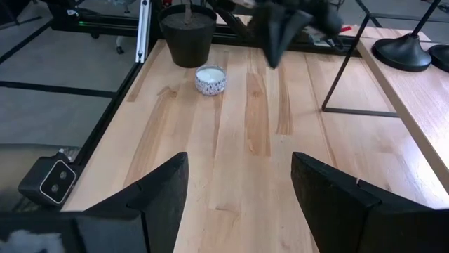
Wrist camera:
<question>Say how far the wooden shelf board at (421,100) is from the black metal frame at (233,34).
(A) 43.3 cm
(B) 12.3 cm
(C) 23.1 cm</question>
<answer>A</answer>
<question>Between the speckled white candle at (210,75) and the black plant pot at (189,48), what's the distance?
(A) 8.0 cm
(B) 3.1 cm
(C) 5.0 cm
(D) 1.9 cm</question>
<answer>A</answer>
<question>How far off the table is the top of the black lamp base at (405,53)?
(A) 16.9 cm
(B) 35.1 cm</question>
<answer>A</answer>
